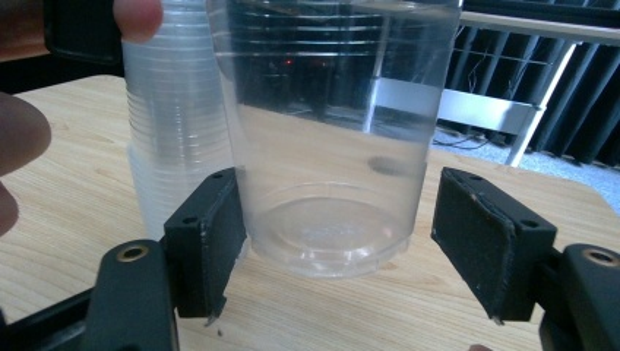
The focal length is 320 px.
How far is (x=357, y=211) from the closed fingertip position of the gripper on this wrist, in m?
0.024

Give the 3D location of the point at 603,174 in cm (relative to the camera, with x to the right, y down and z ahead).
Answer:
(165.4, 0.0, 177.7)

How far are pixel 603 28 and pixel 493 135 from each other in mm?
1102

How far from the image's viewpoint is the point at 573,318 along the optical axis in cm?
6.1

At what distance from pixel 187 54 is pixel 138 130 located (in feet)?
0.168

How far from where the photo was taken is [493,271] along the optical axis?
0.081 meters

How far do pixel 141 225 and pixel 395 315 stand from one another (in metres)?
0.211

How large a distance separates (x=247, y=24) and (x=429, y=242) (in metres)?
0.259

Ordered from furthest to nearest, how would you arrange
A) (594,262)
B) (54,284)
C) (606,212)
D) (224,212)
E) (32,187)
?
1. (606,212)
2. (32,187)
3. (54,284)
4. (224,212)
5. (594,262)

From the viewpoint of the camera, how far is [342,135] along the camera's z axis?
0.259 feet

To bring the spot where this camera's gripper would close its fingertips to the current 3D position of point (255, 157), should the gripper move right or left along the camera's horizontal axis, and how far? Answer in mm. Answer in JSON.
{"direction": "left", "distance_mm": 24}

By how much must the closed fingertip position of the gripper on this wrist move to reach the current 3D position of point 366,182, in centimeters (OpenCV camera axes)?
(0.6, -0.5, -2.7)

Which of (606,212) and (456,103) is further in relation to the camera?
(456,103)

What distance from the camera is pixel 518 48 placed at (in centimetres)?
167.8

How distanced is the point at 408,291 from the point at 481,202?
0.550ft

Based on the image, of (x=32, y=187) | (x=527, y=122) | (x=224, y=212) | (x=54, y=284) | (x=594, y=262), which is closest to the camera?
(x=594, y=262)

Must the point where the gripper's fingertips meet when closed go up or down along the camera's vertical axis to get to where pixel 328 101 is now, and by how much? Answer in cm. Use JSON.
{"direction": "up", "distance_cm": 2.4}

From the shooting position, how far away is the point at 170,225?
73 mm

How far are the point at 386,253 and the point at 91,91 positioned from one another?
0.585m

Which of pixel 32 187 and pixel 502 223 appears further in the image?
pixel 32 187

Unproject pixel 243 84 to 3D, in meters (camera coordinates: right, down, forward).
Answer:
(-0.016, -0.022, 0.079)

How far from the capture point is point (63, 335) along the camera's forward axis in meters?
0.065

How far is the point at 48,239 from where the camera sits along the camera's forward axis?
24.1 cm

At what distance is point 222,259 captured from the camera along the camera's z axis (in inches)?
3.35

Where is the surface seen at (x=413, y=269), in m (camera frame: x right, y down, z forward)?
(0.082, 0.075, 0.251)

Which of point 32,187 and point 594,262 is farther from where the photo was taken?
point 32,187

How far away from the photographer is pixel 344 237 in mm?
91
